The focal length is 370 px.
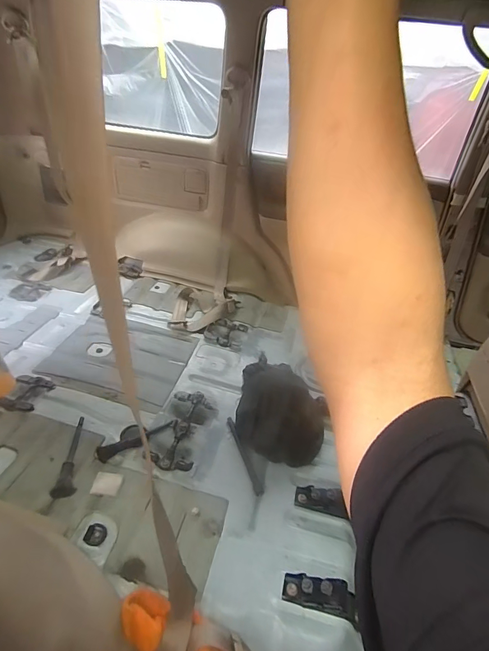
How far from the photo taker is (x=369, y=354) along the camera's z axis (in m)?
0.213

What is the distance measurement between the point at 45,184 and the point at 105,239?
50.3 centimetres

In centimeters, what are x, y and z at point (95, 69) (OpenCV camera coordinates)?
(-53.7, -92.5, 134.0)

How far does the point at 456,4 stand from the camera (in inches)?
38.17

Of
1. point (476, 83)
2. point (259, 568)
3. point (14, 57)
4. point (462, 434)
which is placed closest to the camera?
point (462, 434)

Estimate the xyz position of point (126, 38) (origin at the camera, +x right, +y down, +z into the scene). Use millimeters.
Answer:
(-421, -1025, 1326)

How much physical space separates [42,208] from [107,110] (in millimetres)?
660

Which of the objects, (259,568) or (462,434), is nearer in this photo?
(462,434)

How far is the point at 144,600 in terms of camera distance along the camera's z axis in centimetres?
68.9

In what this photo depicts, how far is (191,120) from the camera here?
4.974ft

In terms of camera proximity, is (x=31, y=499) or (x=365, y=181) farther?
(x=31, y=499)

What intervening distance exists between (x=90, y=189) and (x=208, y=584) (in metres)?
1.498

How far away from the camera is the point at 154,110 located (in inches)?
59.08

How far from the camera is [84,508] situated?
80.0 cm

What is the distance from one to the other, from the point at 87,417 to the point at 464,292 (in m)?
1.505

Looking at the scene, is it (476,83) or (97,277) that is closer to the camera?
(476,83)

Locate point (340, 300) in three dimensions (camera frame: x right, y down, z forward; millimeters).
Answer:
(57, -15, 220)

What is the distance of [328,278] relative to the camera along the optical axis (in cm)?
22.2

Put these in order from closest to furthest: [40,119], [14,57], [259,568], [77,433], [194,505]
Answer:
1. [259,568]
2. [194,505]
3. [77,433]
4. [14,57]
5. [40,119]

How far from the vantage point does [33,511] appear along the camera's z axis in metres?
0.781

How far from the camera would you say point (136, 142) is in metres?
1.536

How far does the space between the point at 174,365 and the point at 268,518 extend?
548 mm

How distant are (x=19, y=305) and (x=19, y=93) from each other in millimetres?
842
